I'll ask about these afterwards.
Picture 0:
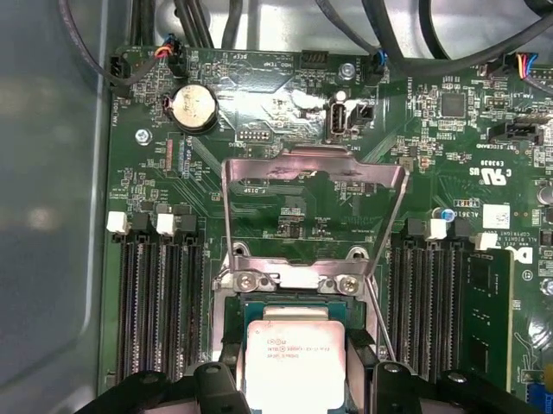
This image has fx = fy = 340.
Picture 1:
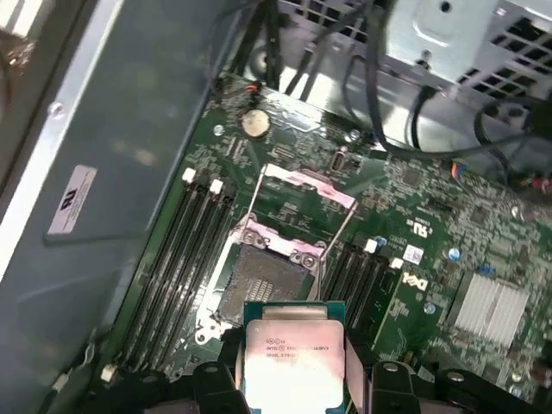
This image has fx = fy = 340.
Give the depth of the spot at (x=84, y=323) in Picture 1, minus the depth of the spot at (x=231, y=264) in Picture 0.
5.3 centimeters.
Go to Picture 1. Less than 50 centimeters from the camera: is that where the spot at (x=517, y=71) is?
Yes.
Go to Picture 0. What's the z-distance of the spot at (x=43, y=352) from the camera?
12.3 centimeters.
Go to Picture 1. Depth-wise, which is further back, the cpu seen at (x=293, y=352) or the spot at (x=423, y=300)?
The spot at (x=423, y=300).
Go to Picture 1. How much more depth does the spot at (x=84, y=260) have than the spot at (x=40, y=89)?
7.2 centimeters.
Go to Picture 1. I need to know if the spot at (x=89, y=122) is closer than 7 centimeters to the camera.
No.
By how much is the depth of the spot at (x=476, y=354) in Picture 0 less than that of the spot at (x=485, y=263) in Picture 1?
11.0 centimeters.
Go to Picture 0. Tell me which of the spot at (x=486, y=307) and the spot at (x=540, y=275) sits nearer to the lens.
The spot at (x=486, y=307).
